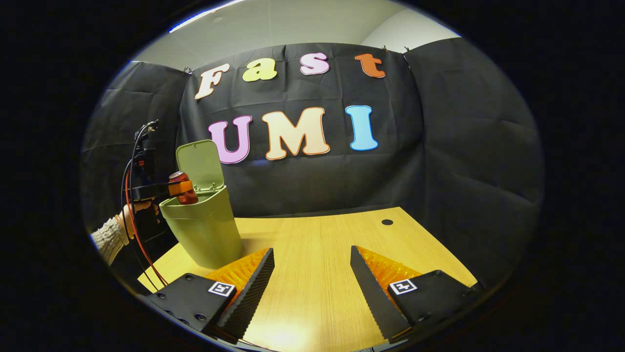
How far is the spot at pixel x=256, y=74 from me, looking through this camera (cm)?
71.2 centimetres
Is the separation between the spot at pixel x=316, y=242 and the camera under 100 centimetres?
yes
in the picture how much farther away the spot at pixel x=399, y=115 is than the spot at pixel x=326, y=290
In cm, please.
38.8 centimetres
Give the 3D distance separating the spot at pixel x=399, y=115 and the spot at pixel x=432, y=164. In cm, please.
38.9 centimetres
From the camera's point of view, is the spot at pixel x=199, y=195 more than 36 centimetres away?
yes
How far is the spot at pixel x=395, y=107 from where the picture was taken (cm)?
72.8 centimetres
Calculate the distance from the spot at pixel x=326, y=290 to the spot at pixel x=199, y=195. In cm, please.
50.6 centimetres
